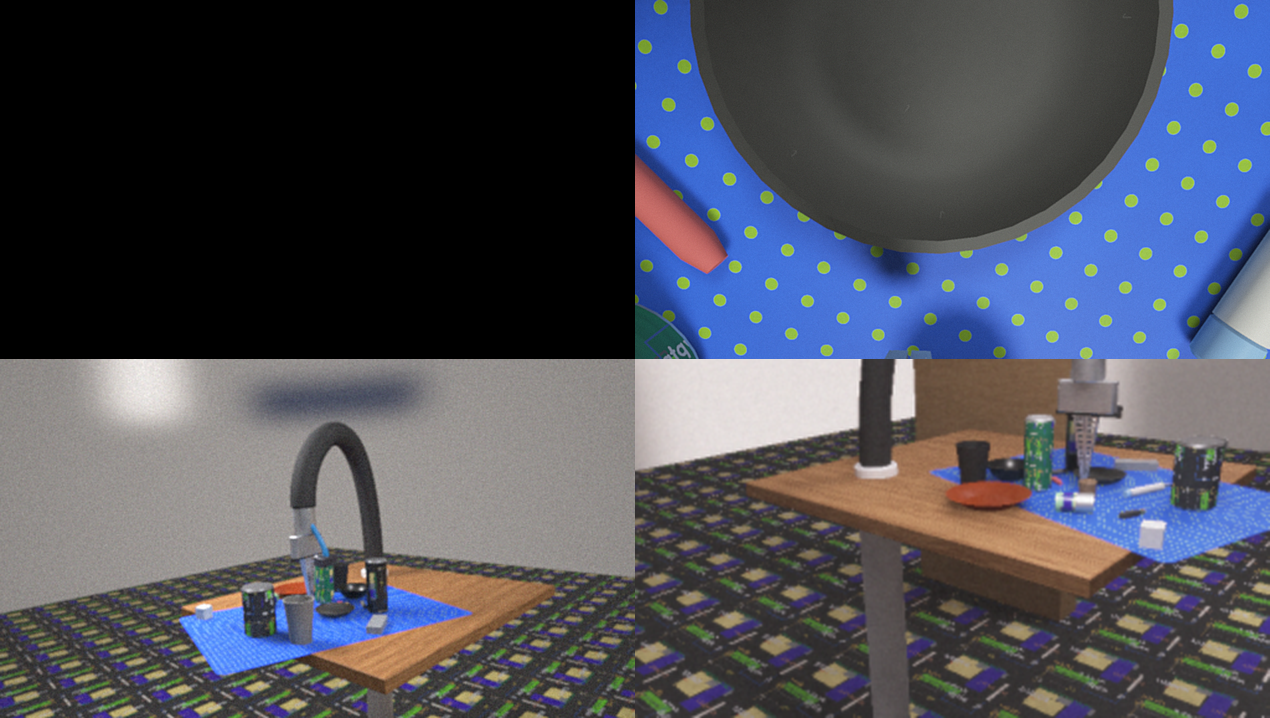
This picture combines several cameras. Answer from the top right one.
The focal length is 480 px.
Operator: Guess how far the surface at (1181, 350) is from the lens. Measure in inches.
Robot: 5.3in
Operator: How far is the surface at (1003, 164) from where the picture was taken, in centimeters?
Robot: 11.8cm
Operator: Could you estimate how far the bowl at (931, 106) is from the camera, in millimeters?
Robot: 120mm
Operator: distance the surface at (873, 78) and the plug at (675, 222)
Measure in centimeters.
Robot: 6.0cm
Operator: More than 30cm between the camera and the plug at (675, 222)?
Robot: nope
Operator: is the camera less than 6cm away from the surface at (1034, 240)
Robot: nope
